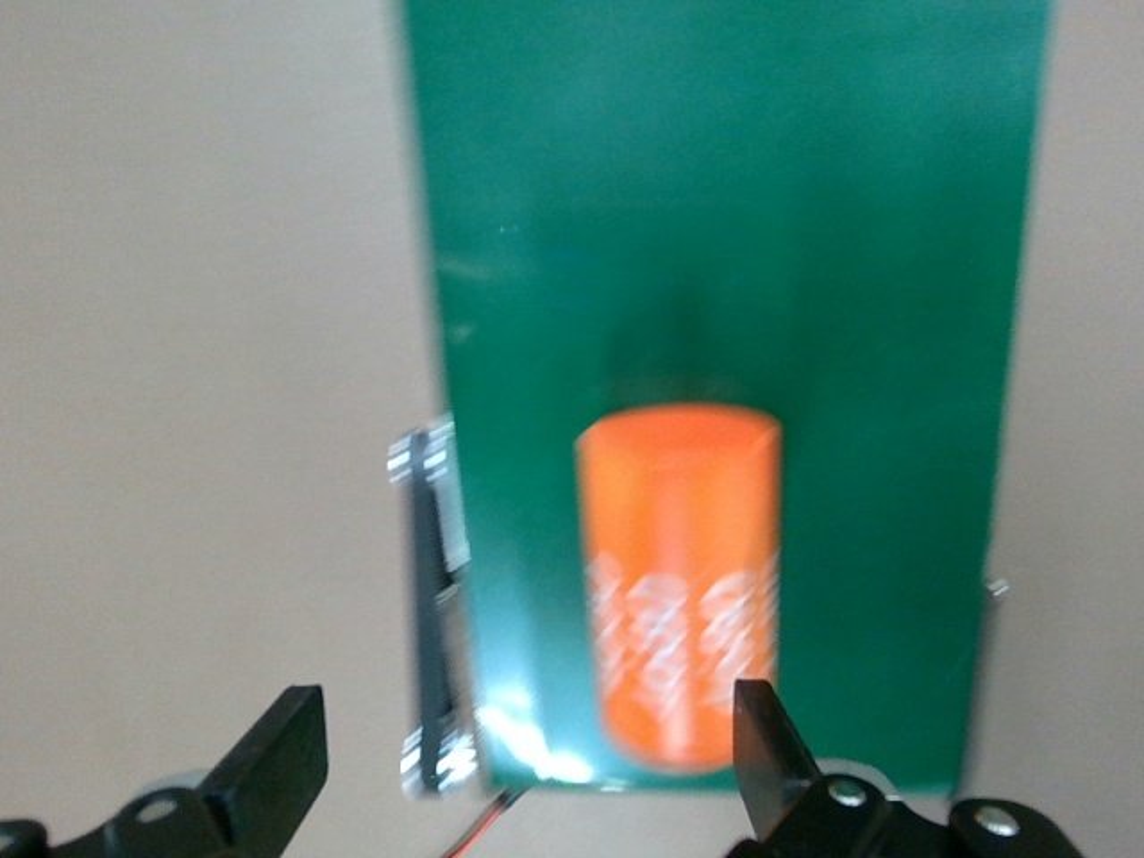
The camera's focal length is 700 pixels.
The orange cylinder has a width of 4.9 cm.
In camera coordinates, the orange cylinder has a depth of 16.6 cm.
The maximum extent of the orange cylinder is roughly 9.9 cm.
